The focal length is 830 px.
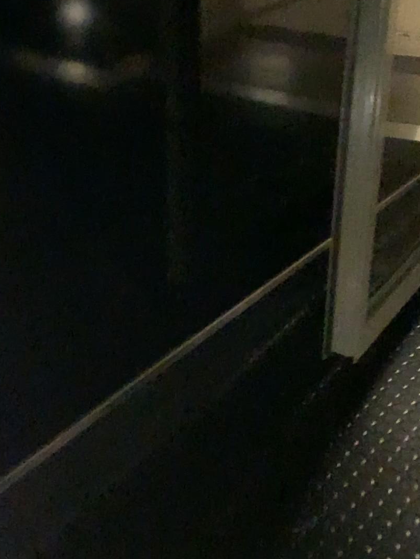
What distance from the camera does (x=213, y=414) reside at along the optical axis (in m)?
1.77

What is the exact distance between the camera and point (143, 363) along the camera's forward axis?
1.60 metres

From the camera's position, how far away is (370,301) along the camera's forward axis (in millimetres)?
1877

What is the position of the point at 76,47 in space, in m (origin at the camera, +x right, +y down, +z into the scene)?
(-0.19, -0.34, 1.18)

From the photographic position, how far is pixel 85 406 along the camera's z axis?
58.6 inches

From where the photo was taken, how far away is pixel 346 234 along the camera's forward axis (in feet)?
5.36

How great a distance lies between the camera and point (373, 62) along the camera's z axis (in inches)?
59.5

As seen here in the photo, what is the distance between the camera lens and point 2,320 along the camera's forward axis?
1.23 m

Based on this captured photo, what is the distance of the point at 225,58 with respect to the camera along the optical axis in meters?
1.47

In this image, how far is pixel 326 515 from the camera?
1543 millimetres

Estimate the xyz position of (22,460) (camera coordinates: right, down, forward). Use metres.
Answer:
(-0.31, 0.30, 1.39)
